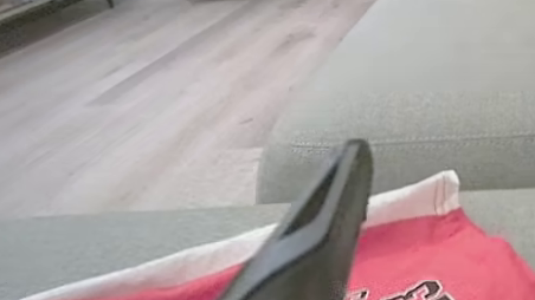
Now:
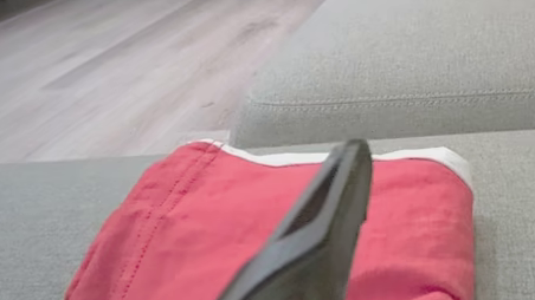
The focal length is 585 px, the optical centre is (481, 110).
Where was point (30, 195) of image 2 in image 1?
[38, 268]
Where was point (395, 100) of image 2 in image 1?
[425, 142]
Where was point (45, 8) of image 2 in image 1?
[94, 20]
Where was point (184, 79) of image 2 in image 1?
[223, 94]
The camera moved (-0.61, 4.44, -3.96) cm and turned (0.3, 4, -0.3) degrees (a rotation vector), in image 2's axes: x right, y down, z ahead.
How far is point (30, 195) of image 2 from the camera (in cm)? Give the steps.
In image 1: (38, 268)
Lens distortion: too large to triangulate
Depth by eye ≈ 38.6 cm
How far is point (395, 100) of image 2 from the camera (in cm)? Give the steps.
In image 1: (425, 142)
Lens distortion: small
Corrected for the turn = (425, 142) rotated by (-0.3, -4, 0.3) degrees = (383, 145)
Parallax in y = 145 − 100 = 45 px
Pixels from centre = 145 − 110 = 35 px
Depth = (focal length × move down − pixels from centre × move ahead) / parallax = (585 × 4.44 − 35 × (-3.96)) / 45 = (2597.4 − (-138.6)) / 45 = 2736 / 45 = 60.8 cm
